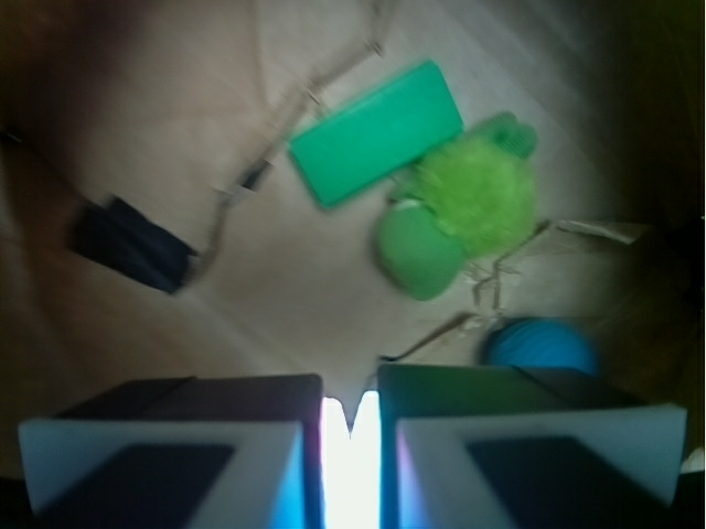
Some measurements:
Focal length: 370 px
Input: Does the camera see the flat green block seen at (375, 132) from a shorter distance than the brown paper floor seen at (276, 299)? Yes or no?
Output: Yes
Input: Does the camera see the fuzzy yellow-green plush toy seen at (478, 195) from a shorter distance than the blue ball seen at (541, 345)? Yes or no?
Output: Yes
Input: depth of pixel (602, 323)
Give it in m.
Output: 0.153 m
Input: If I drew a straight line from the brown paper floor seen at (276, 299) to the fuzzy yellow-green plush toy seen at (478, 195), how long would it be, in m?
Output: 0.094 m
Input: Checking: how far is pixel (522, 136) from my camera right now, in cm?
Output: 12.7 cm
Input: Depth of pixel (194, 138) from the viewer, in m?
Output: 0.146 m
